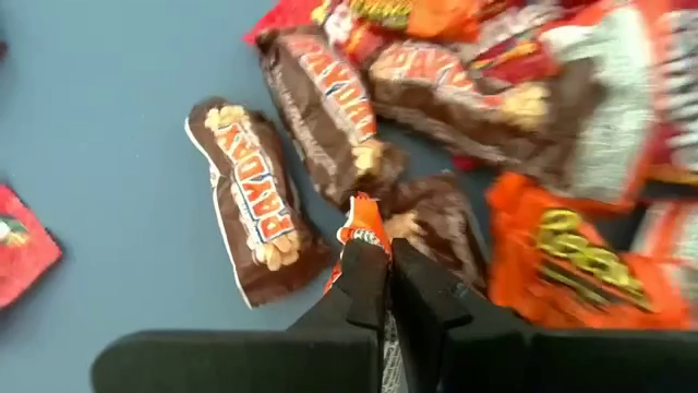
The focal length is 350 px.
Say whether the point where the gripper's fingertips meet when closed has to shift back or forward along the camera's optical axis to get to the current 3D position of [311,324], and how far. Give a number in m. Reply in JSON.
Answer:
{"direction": "back", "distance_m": 0.050}

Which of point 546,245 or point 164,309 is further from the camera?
point 164,309

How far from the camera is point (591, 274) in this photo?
106mm

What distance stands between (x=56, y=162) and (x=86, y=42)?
0.074 m

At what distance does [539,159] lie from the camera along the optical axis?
12.0 centimetres

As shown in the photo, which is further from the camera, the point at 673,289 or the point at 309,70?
the point at 309,70

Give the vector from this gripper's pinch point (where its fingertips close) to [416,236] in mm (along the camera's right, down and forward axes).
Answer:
(13, -6, 18)

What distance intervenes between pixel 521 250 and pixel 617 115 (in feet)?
0.169

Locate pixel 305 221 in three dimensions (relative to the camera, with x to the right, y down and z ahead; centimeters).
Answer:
(-1.9, 0.9, 14.9)

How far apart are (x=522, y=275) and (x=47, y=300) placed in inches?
8.65

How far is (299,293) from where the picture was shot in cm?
15.3

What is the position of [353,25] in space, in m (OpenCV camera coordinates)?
(0.001, -0.081, 0.163)

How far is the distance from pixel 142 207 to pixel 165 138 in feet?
0.123

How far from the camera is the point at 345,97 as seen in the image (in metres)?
0.135

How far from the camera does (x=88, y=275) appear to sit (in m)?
0.174

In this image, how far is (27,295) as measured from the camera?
179 millimetres

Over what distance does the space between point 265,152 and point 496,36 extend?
0.360 ft

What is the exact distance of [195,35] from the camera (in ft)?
0.629

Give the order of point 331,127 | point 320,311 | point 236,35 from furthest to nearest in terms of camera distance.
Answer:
point 236,35 > point 331,127 > point 320,311

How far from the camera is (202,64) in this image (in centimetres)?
18.7

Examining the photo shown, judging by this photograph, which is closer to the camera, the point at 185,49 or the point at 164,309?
the point at 164,309

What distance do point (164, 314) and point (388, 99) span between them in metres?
0.140

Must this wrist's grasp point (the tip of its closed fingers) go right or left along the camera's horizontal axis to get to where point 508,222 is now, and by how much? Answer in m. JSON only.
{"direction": "right", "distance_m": 0.046}

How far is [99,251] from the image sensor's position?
0.577 ft

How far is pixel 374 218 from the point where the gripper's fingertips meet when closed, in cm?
1.4

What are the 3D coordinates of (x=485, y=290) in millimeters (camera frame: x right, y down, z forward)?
(49, 33, 128)

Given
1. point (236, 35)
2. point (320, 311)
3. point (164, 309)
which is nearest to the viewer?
point (320, 311)
